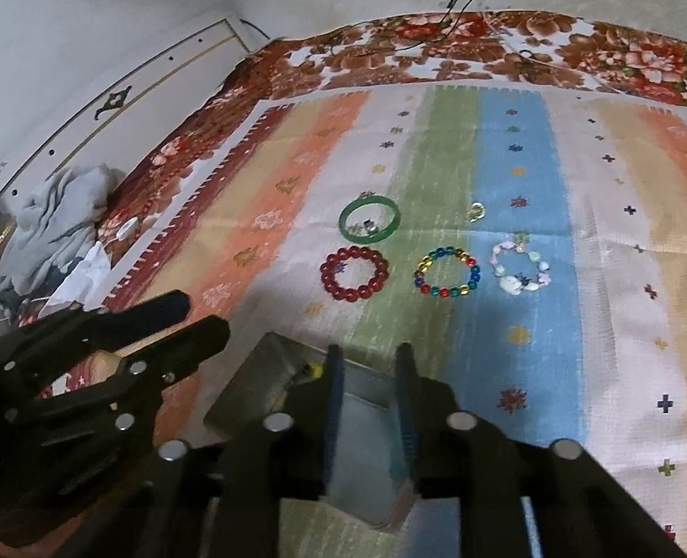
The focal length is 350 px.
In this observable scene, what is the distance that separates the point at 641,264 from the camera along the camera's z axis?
10.21 inches

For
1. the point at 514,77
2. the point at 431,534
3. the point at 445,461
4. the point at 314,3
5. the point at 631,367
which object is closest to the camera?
the point at 445,461

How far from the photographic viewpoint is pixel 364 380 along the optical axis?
238 mm

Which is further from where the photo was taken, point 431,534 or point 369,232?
point 369,232

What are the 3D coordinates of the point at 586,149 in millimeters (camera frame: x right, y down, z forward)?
(346, -186, 383)

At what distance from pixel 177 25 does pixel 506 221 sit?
1.221m

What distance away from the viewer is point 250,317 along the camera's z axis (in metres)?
0.361

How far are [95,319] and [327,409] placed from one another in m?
0.133

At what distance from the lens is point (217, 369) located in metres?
0.327

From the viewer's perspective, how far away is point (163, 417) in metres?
0.304

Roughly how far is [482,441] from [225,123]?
2.919 feet

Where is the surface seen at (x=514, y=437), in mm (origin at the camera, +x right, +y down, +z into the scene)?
(124, 119, 214)

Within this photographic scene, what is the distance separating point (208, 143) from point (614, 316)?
0.827 m

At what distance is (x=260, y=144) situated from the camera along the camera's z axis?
25.31 inches

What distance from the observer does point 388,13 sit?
86.7cm

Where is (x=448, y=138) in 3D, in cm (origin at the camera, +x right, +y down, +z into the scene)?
(15.7, -21.4, 47.9)

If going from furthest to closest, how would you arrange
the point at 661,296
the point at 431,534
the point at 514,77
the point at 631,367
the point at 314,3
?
the point at 314,3, the point at 514,77, the point at 661,296, the point at 631,367, the point at 431,534

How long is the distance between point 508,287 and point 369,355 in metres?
0.143

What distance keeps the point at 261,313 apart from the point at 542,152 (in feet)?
1.391

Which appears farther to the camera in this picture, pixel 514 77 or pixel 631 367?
pixel 514 77

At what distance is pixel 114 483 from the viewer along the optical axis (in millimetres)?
72

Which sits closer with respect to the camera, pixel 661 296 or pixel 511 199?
pixel 661 296

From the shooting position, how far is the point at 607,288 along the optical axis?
261mm
